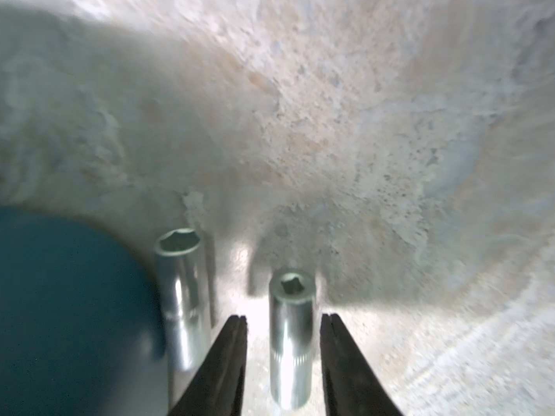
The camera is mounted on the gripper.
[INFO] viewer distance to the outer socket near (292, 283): 9.2 centimeters
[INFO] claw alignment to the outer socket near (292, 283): 0.5 centimeters to the right / 1.6 centimeters up
